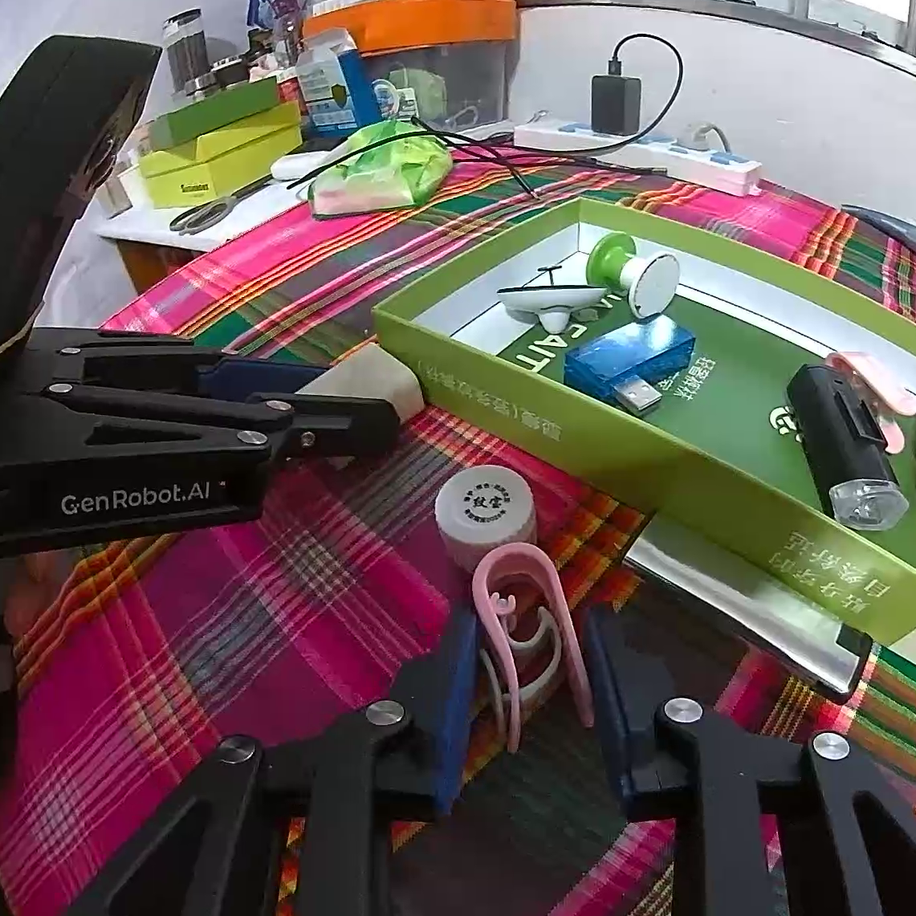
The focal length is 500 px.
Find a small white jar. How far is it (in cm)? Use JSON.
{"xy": [486, 514], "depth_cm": 12.8}
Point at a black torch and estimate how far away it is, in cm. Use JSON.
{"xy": [844, 453], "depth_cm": 13.6}
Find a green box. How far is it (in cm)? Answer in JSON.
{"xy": [611, 453], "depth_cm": 13.6}
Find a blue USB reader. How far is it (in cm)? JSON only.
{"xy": [627, 361], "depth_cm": 16.7}
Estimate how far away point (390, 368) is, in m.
0.163
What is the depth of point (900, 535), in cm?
13.7
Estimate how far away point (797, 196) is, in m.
0.373
